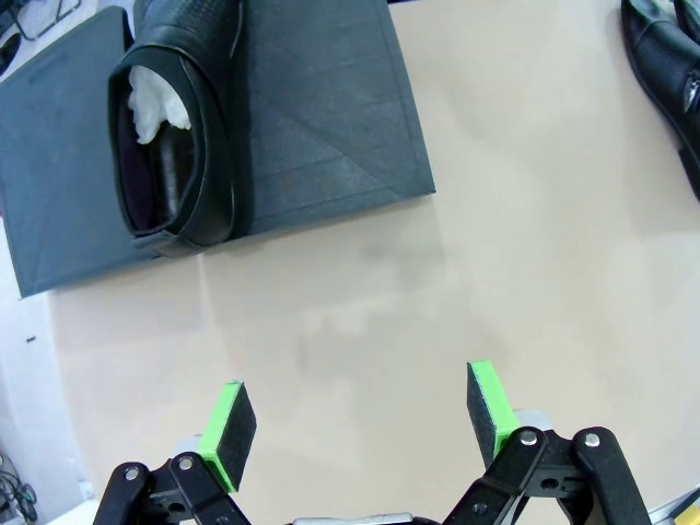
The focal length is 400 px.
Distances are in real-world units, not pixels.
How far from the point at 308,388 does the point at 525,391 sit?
0.196 meters

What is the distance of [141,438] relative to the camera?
0.367m

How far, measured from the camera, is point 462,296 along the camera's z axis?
334 mm

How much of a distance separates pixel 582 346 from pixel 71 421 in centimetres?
57.7

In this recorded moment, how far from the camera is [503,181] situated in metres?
0.334

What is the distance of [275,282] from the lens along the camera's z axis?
35.5 cm

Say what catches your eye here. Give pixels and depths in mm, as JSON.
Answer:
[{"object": "stand", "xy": [316, 121], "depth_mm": 278}]

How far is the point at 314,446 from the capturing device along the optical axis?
0.344 meters

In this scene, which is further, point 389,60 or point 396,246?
point 396,246

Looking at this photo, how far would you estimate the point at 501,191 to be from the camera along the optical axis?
33.4 centimetres

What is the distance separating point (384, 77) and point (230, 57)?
0.368 ft

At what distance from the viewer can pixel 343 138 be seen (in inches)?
10.99

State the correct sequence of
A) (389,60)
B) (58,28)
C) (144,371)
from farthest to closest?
1. (58,28)
2. (144,371)
3. (389,60)

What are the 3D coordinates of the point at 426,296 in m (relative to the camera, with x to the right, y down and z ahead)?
(0.064, 0.024, 0.338)

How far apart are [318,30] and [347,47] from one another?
27mm

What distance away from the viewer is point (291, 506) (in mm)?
343

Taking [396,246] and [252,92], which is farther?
[396,246]

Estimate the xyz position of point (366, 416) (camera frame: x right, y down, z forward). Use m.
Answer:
(0.013, 0.132, 0.339)
